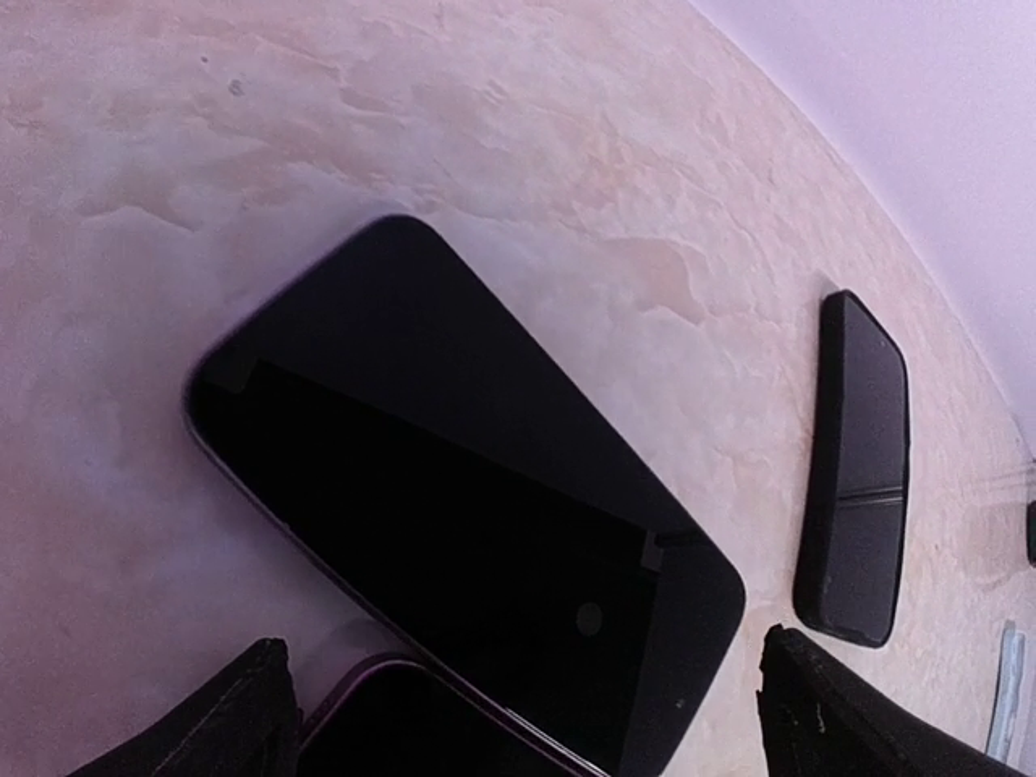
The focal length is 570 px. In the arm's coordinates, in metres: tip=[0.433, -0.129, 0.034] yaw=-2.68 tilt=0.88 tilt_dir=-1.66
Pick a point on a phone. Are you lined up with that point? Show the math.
Phone: pixel (382, 405)
Spot straight below the gripper: (478, 656)
Gap right in the image ≈ -0.022 m
Gap up in the image ≈ 0.051 m
Image right, in the arm's axes = (cos(yaw), sin(yaw)) = (cos(-2.68), sin(-2.68)) = (-0.895, -0.445)
Image up, in the arm's axes = (-sin(yaw), cos(yaw)) = (0.445, -0.895)
Move = gap right · image right + gap up · image up = -0.022 · (-0.895, -0.445) + 0.051 · (0.445, -0.895) = (0.042, -0.036) m
Target = tip + move = (0.433, -0.129) + (0.042, -0.036) = (0.475, -0.165) m
Length of the move = √(0.042² + (-0.036)²) = 0.055 m
Lined up (within 0.02 m)? 0.055 ≥ 0.02, so no
